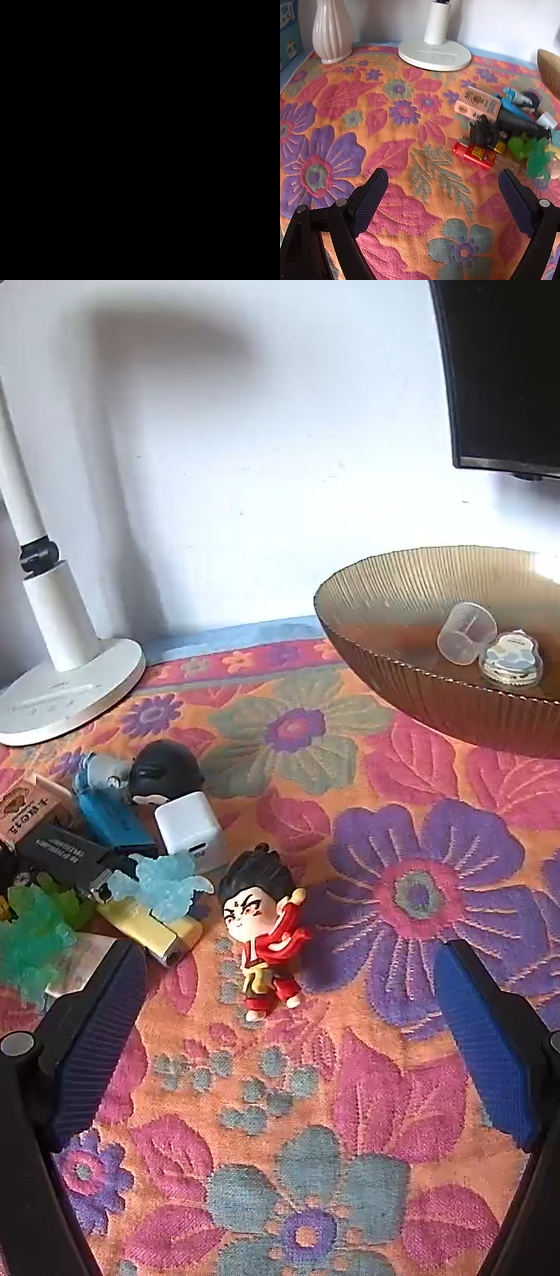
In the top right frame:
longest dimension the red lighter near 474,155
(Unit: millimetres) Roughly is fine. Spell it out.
Forty-six millimetres.
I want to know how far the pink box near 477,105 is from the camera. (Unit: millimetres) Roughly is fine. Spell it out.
One hundred ninety-three millimetres.
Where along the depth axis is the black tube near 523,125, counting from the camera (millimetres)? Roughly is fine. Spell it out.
One hundred eighty millimetres.
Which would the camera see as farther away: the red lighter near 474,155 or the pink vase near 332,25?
The pink vase.
